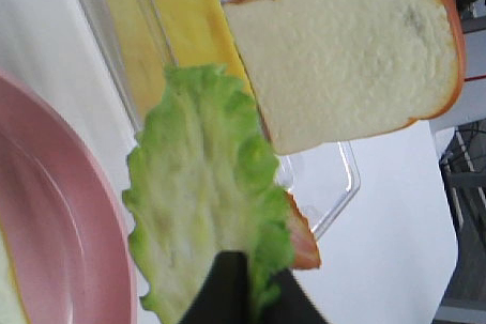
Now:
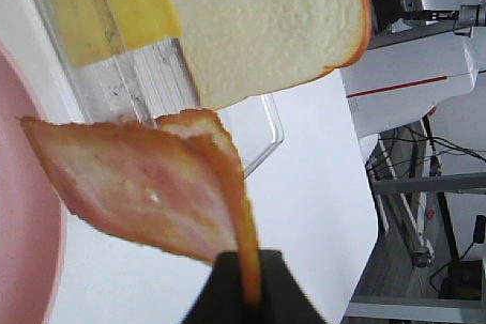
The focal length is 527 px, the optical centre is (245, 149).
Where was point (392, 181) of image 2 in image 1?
[469, 174]
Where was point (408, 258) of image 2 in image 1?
[484, 255]
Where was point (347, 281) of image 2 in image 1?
[424, 314]
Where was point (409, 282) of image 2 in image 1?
[484, 280]
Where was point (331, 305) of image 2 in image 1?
out of view
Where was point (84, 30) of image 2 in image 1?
[155, 94]
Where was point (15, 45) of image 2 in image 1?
[86, 111]
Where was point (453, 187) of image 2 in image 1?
out of view
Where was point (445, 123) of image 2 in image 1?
out of view
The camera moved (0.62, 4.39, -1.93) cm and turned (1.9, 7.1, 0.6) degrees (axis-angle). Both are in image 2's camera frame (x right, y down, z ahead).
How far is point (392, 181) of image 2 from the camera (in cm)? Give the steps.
Match in image 1: (469, 174)
Lens distortion: small
With the camera's turn undone = (469, 174) rotated by (-1.9, -7.1, -0.6) degrees = (396, 188)
Disparity in y = 188 − 181 = 7 px, too small to triangulate
Estimated depth ≈ 280.2 cm
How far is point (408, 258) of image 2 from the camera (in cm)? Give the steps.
Match in image 1: (484, 255)
Lens distortion: small
With the camera's turn undone = (484, 255) rotated by (-1.9, -7.1, -0.6) degrees = (412, 266)
Disparity in y = 266 − 258 = 8 px, too small to triangulate
Estimated depth ≈ 324.0 cm
